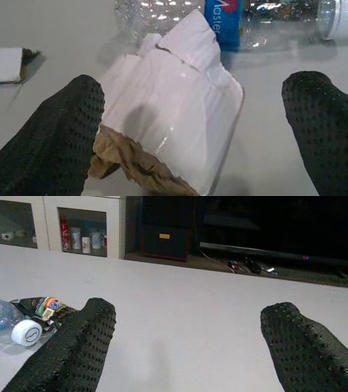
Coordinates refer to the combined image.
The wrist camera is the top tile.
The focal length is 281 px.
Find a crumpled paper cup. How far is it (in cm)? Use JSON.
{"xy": [168, 108], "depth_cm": 13.8}
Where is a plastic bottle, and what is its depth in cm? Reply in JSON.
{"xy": [237, 15], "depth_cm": 17.7}
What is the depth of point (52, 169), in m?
0.063
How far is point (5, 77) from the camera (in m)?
0.208
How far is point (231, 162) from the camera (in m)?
0.135
